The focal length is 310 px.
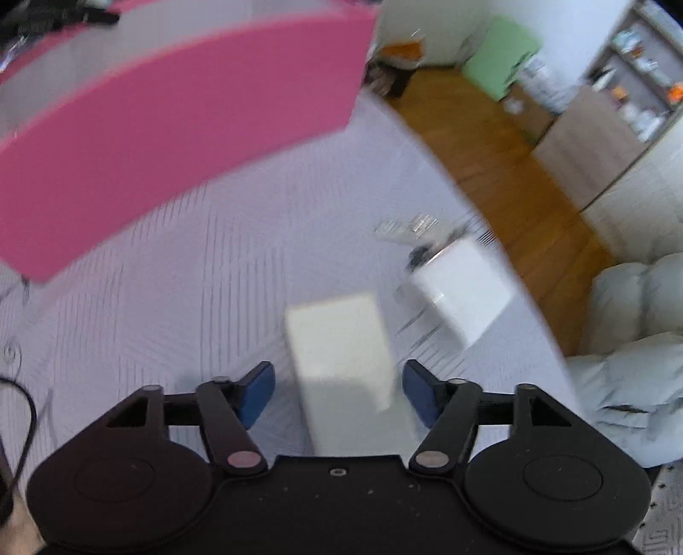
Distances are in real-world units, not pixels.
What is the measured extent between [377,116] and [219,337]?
23.0 centimetres

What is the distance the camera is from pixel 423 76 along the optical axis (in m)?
1.61

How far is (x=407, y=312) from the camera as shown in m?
0.20

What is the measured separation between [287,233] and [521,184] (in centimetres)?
159.7

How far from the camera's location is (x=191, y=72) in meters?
0.12

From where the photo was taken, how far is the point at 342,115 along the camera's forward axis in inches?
8.47

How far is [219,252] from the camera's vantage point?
196 millimetres

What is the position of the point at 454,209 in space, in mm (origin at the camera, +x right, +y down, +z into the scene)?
(94, -72, 238)

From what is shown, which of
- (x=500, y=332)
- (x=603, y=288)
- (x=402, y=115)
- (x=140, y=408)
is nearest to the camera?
(x=140, y=408)

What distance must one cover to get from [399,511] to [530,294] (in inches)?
52.21

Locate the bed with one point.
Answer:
(191, 277)

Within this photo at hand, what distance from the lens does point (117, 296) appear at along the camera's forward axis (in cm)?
17.2

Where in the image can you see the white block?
(341, 337)

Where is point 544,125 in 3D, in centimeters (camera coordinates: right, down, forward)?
(120.8, -101.1, 136.9)

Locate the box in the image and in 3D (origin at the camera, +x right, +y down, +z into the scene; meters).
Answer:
[170, 124], at (-0.088, -0.092, 0.134)

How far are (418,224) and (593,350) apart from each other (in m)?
0.68

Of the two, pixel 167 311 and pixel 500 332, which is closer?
pixel 167 311

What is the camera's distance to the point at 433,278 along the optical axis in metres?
0.18

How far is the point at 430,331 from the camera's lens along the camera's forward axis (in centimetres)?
20.0

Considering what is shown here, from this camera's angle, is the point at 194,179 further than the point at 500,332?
No
